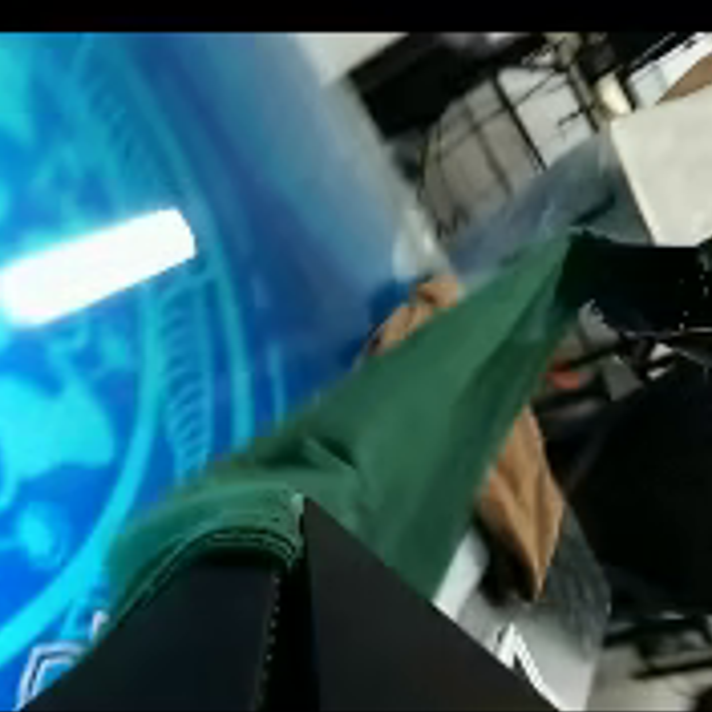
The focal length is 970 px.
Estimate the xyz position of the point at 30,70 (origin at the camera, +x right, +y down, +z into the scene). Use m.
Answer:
(-0.238, -0.209, 0.704)

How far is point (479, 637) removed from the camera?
942 mm

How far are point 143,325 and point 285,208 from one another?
0.297 metres

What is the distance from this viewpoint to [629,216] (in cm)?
237.3

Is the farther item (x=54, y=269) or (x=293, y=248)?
(x=293, y=248)

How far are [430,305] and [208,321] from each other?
0.390 m

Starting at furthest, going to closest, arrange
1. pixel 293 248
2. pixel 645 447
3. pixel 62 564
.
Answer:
pixel 645 447 > pixel 293 248 > pixel 62 564

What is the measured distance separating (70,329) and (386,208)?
0.596 meters

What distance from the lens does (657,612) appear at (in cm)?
185.5

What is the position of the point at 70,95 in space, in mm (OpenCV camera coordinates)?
(-218, -200, 736)

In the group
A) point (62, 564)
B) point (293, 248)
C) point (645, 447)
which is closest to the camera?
point (62, 564)

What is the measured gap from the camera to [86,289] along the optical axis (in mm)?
667

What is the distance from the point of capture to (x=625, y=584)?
1.874 meters

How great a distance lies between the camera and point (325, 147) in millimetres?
1099

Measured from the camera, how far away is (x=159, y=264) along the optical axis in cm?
75.3

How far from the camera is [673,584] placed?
1814 mm

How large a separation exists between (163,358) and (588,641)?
724 millimetres

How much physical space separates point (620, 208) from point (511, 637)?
5.292 feet

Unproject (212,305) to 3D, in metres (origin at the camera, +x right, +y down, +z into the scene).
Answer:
(-0.117, -0.041, 0.790)

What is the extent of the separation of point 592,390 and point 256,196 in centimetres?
134.9

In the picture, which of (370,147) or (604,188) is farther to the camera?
(604,188)

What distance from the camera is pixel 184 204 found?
81.6 centimetres
